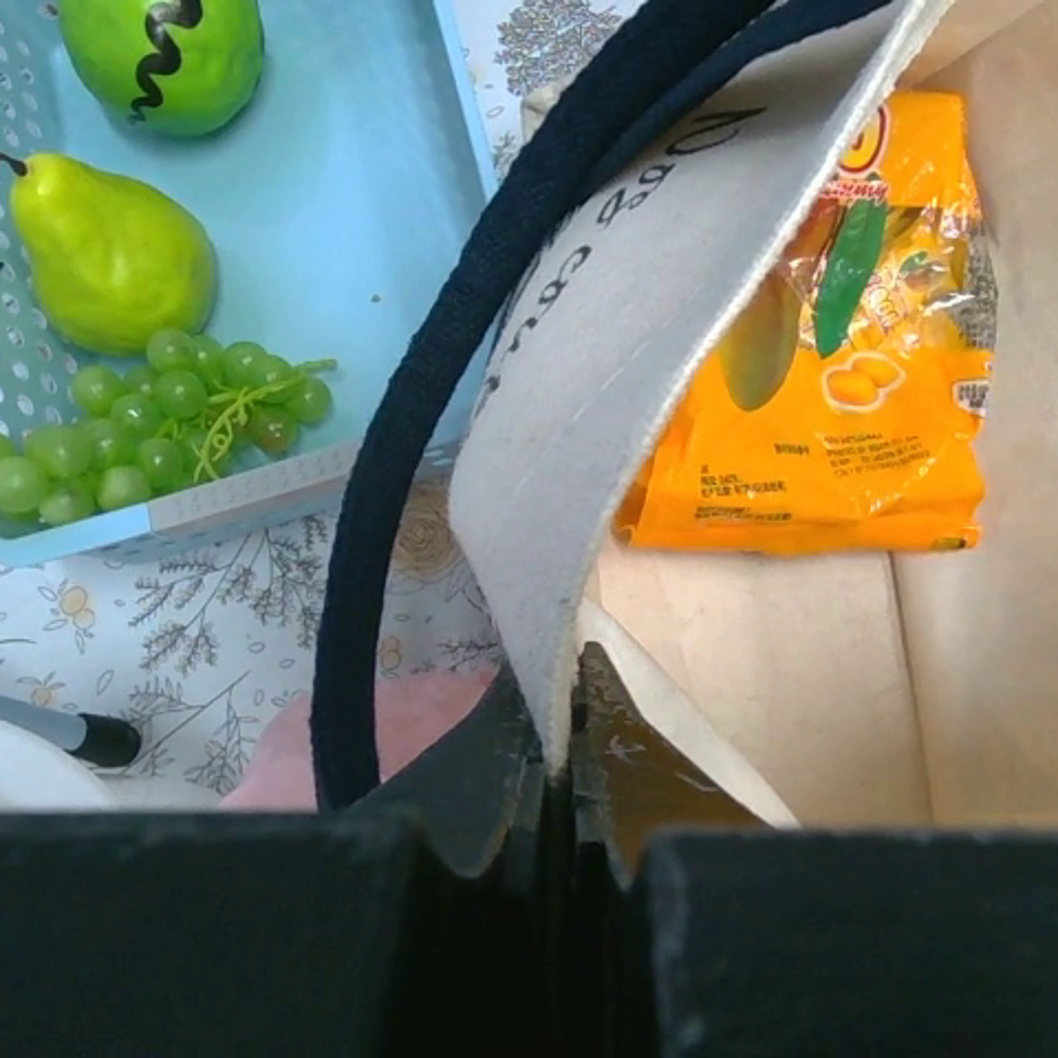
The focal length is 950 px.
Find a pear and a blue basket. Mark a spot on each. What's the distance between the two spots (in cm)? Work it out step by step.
Pear: pixel (120, 252), depth ≈ 34.8 cm
Blue basket: pixel (333, 188), depth ≈ 42.6 cm
Offset in the image plane ≈ 7.9 cm
Depth offset = 42.6 - 34.8 = 7.8 cm
Total distance = √(offset in the image plane² + depth offset²) = √(7.9² + 7.8²) = 11.1 cm
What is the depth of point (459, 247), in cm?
41.4
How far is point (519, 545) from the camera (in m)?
0.11
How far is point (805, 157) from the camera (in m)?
0.10
